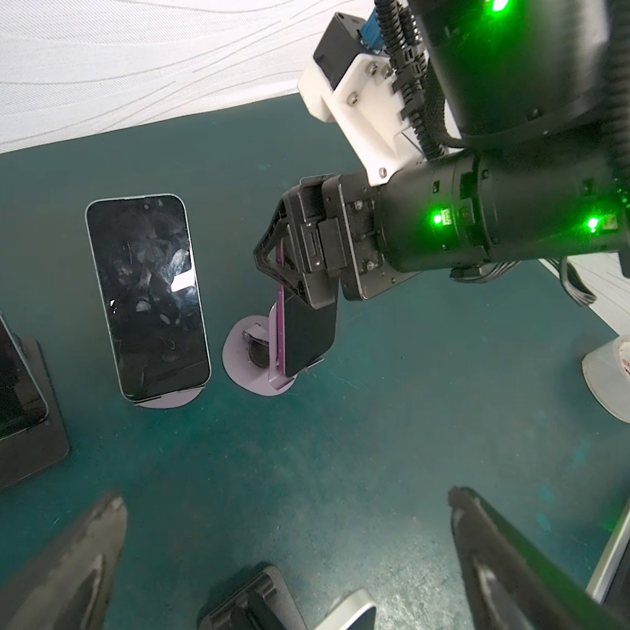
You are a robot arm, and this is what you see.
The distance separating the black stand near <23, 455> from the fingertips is 28.8 cm.
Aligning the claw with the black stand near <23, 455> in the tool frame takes 20.6 cm left and 13.8 cm down.
